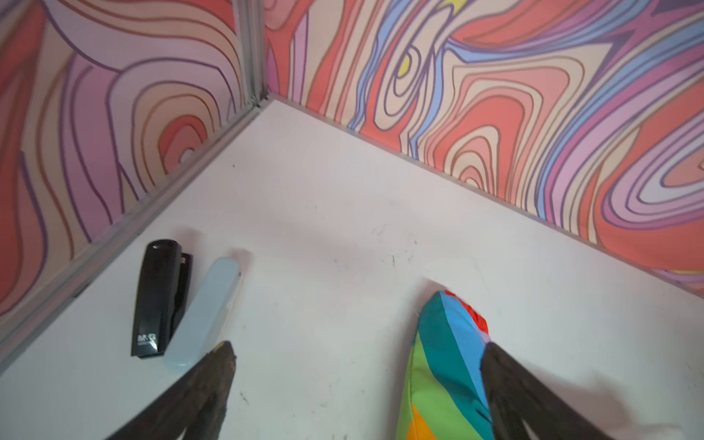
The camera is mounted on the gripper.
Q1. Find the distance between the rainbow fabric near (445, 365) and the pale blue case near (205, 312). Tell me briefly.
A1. Roughly 244 millimeters in a straight line.

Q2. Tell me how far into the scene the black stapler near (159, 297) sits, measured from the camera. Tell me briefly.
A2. I'd estimate 230 millimeters.

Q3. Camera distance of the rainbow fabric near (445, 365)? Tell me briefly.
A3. It's 257 millimeters away.

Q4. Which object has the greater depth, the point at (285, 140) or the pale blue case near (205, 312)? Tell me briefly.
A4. That would be the point at (285, 140).

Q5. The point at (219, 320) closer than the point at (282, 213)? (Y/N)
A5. Y.

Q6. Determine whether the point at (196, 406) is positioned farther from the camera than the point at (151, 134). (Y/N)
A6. N.

